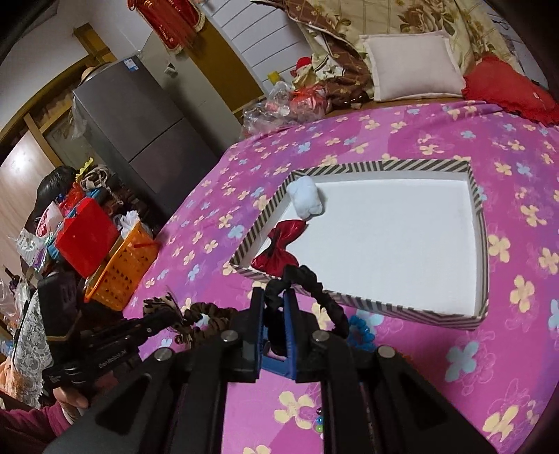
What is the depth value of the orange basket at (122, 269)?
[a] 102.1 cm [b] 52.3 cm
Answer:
[b]
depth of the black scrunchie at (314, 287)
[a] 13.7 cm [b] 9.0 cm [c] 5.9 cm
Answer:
[a]
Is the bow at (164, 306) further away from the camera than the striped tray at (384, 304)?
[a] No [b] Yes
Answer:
[b]
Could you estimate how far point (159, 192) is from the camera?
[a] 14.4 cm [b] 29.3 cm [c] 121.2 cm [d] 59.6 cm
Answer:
[c]
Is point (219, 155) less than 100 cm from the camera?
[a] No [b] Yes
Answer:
[a]
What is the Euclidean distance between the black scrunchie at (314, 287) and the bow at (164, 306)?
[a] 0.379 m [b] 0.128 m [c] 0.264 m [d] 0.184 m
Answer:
[d]
